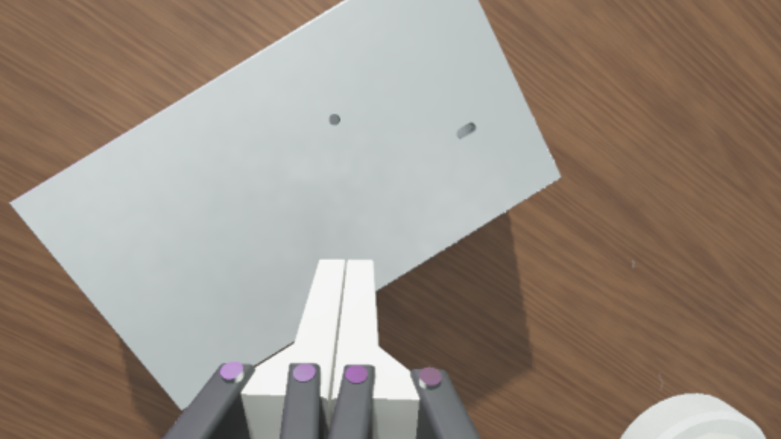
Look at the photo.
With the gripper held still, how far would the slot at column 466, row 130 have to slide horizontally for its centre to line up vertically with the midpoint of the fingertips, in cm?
Roughly 6.5 centimeters
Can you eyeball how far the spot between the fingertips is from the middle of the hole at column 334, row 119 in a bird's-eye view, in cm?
Roughly 4.8 centimeters
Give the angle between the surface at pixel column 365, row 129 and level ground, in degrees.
Roughly 0°
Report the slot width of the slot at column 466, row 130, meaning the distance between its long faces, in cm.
Roughly 0.4 centimeters
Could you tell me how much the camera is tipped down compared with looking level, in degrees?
Roughly 73°
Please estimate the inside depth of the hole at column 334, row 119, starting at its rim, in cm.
Roughly 0.6 centimeters
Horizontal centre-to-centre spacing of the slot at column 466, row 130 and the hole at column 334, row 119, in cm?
Roughly 4.8 centimeters
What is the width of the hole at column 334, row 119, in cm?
Roughly 0.4 centimeters
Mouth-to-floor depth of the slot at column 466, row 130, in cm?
Roughly 0.5 centimeters
